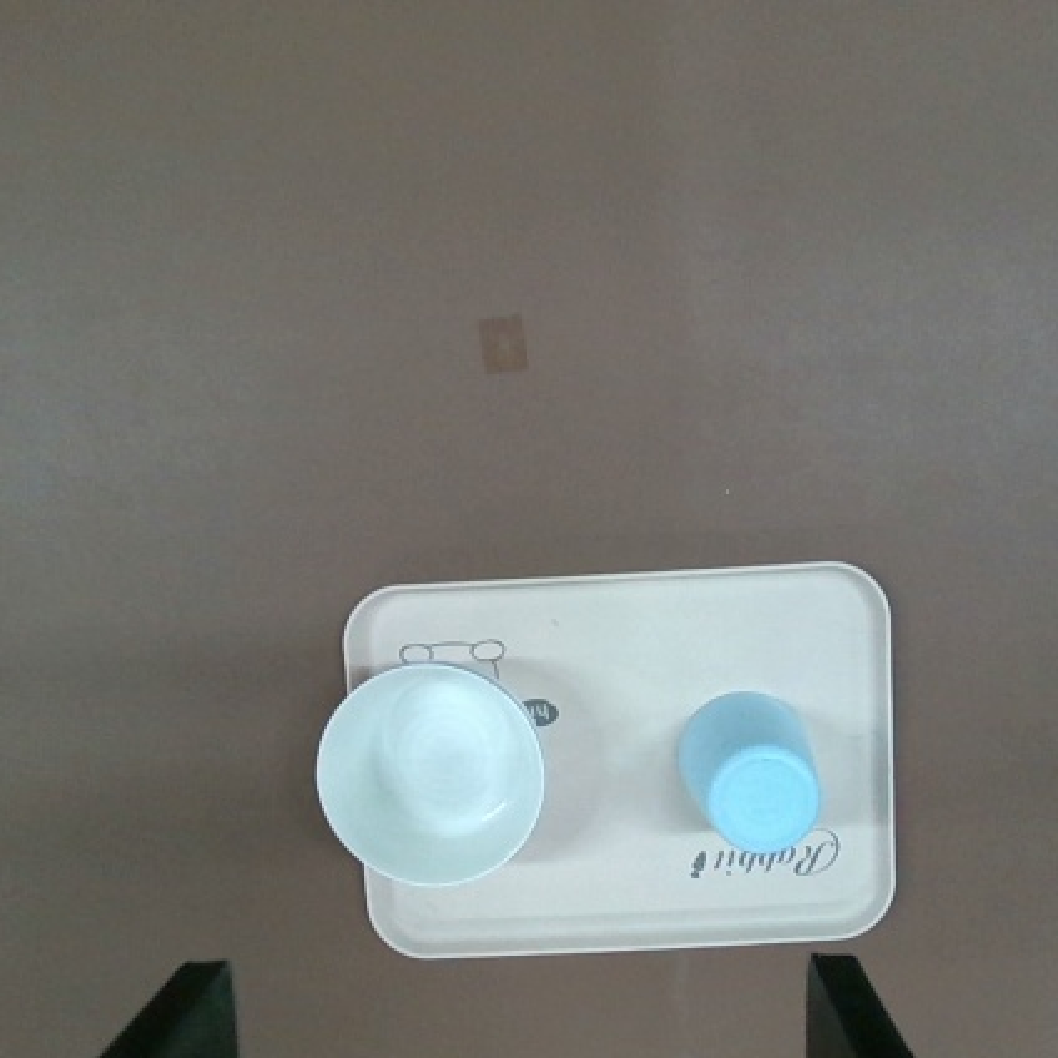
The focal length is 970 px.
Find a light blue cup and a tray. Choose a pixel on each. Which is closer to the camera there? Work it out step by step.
Light blue cup: pixel (747, 767), depth: about 47.0 cm
Tray: pixel (610, 660), depth: about 55.1 cm
Comparison: 47.0 < 55.1
Answer: light blue cup
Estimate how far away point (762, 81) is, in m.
0.511
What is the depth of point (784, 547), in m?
0.542
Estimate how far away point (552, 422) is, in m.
0.536
